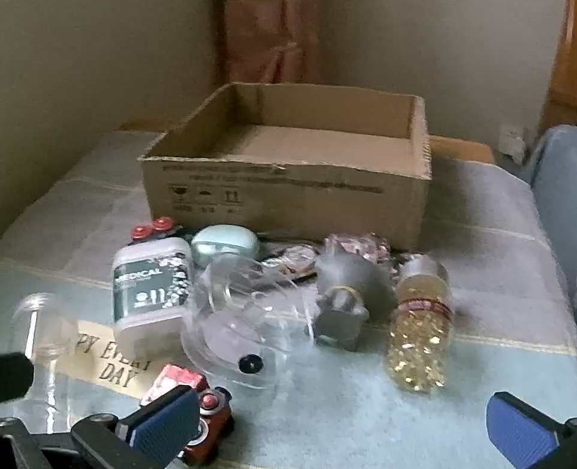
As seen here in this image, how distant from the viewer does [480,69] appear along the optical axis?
1.231 m

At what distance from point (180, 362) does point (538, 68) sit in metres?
1.359

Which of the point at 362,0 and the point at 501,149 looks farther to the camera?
the point at 501,149

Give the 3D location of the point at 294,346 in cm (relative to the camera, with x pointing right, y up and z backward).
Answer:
(0.4, -7.9, -30.9)

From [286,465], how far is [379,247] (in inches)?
7.52

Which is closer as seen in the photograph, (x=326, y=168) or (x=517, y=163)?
(x=326, y=168)

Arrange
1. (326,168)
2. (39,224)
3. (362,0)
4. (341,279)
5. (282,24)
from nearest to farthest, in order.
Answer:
(341,279) → (326,168) → (39,224) → (282,24) → (362,0)

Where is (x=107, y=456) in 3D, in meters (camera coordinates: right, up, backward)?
(-0.036, -0.040, -0.072)

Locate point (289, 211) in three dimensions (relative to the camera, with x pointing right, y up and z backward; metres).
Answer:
(0.000, 0.020, -0.383)

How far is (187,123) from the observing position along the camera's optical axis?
0.466 metres

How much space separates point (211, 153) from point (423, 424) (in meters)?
0.392

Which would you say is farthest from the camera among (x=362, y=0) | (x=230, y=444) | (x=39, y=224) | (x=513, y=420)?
(x=362, y=0)

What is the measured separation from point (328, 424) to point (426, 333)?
0.274 feet

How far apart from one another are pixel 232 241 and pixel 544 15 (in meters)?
1.262

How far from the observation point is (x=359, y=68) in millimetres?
1333

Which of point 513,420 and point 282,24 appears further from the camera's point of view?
point 282,24

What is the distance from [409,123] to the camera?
1.834 feet

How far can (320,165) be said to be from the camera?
354 millimetres

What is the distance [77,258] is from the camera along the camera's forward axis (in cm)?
39.6

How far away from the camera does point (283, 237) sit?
0.399m

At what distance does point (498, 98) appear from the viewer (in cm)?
126.3

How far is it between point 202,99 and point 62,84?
54.0 centimetres

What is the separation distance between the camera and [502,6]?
1.103 metres
